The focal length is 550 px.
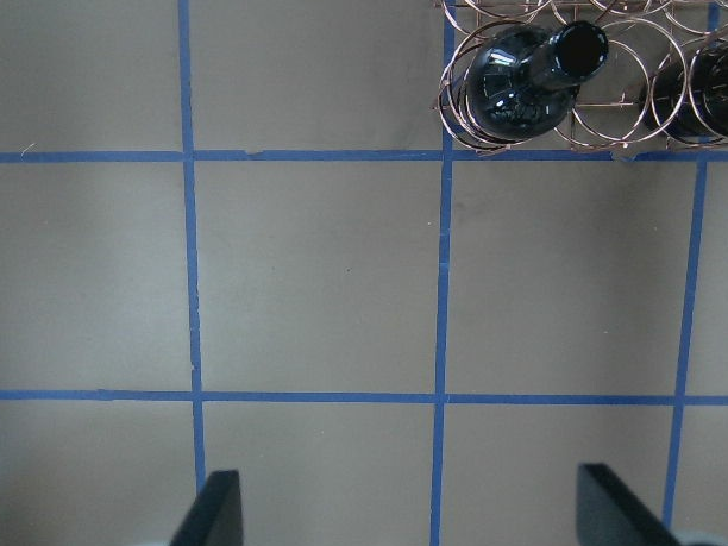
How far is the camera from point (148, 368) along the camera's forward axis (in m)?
0.556

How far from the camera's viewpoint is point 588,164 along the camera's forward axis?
512mm

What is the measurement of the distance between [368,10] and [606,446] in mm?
483

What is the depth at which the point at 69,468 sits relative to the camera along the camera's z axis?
576mm

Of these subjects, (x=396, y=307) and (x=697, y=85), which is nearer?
(x=697, y=85)

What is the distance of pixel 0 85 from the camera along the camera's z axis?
51.6 cm

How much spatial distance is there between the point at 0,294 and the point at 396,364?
401 mm

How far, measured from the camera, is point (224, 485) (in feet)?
0.437

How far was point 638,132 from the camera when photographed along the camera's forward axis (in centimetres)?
50.7

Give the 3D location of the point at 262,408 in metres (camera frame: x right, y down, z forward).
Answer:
(-0.103, 0.138, 0.559)

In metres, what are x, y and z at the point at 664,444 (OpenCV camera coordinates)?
(0.304, 0.174, 0.553)

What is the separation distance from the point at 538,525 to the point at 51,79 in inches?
25.67

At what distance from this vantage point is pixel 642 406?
21.55 inches

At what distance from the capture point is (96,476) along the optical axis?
0.576 m

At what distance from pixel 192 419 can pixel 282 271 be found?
181mm

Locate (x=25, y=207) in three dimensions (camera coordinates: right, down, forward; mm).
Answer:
(-328, -64, 534)

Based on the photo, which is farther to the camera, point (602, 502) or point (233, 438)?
point (233, 438)

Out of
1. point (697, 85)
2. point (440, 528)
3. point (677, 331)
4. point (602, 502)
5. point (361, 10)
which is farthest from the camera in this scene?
point (440, 528)

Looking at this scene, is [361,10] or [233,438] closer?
[361,10]

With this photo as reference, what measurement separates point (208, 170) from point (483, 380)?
337 mm

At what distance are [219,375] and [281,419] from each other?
0.252 ft

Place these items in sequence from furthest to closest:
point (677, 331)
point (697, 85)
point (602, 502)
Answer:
1. point (677, 331)
2. point (697, 85)
3. point (602, 502)

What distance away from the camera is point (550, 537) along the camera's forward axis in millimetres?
572
